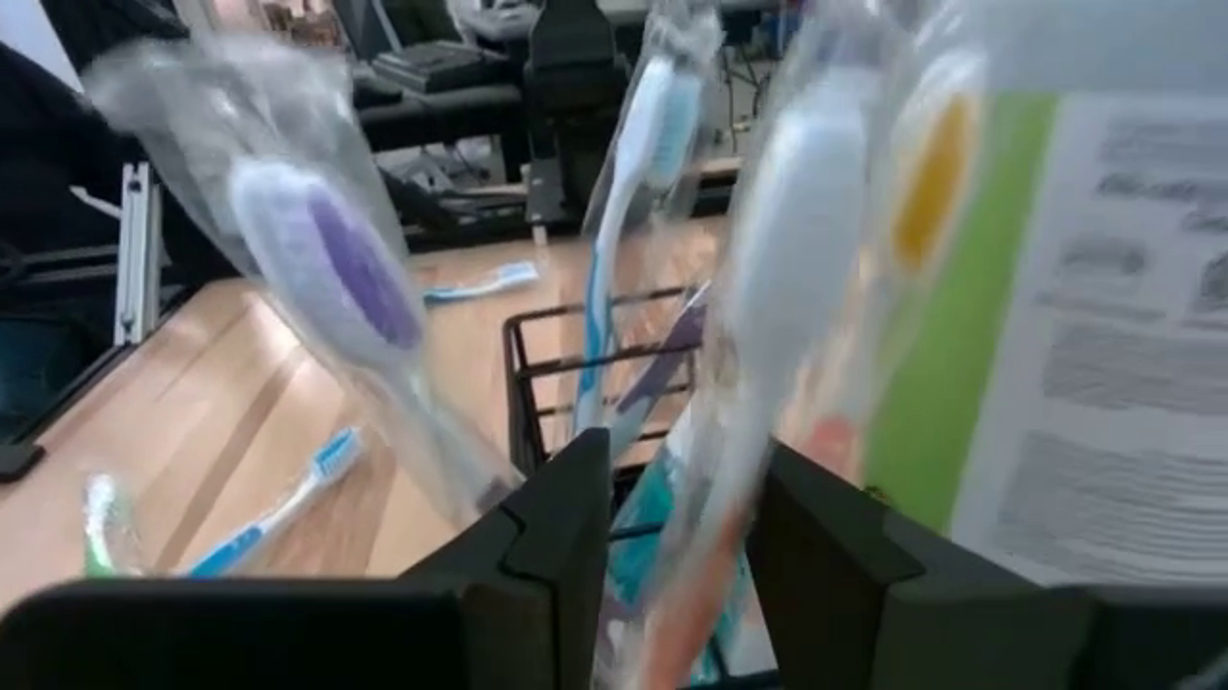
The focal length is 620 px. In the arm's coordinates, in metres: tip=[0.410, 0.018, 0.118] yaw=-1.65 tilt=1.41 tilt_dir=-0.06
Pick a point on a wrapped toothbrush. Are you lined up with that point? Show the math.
Wrapped toothbrush: pixel (768, 345)
Spot straight below the gripper: below the image
Offset right in the image ~ 0.012 m
Offset up in the image ~ -0.021 m (measured parallel to the ground, though from here the point appears above the landing spot)
Image right, in the arm's axes = (cos(yaw), sin(yaw)) = (cos(-1.65), sin(-1.65)) = (-0.079, -0.997)
Image up, in the arm's axes = (-sin(yaw), cos(yaw)) = (0.997, -0.079)
Move = offset right * image right + offset up * image up = 0.012 * (-0.079, -0.997) + (-0.021) * (0.997, -0.079) = (-0.022, -0.010) m
Target = tip + move = (0.410, 0.018) + (-0.022, -0.010) = (0.388, 0.008) m
Distance to move = sqrt((-0.022)**2 + (-0.010)**2) = 0.024 m
Lined up (within 0.02 m)? 0.024 >= 0.02, so no
